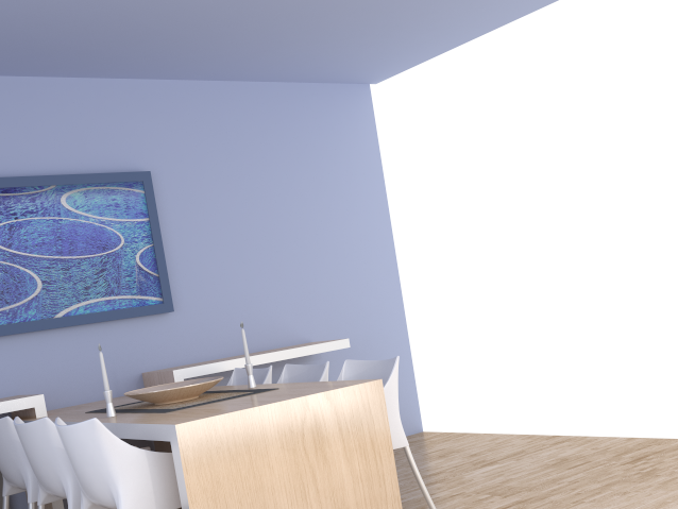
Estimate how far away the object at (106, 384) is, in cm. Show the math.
Edge pixels: (99, 345), (113, 417)
Physical span ≈ 34.0 cm
Span in pixels = √((113 - 99)² + (417 - 345)²) = 73 px
Focal length ≈ 940 px
Distance = focal length · physical span / span in pixels = 940 · 34.0 / 73 = 437.8 cm
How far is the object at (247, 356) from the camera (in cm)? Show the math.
Edge pixels: (240, 322), (252, 389)
Physical span ≈ 34.9 cm
Span in pixels = √((252 - 240)² + (389 - 322)²) = 68 px
Distance = focal length · physical span / span in pixels = 940 · 34.9 / 68 = 482.4 cm
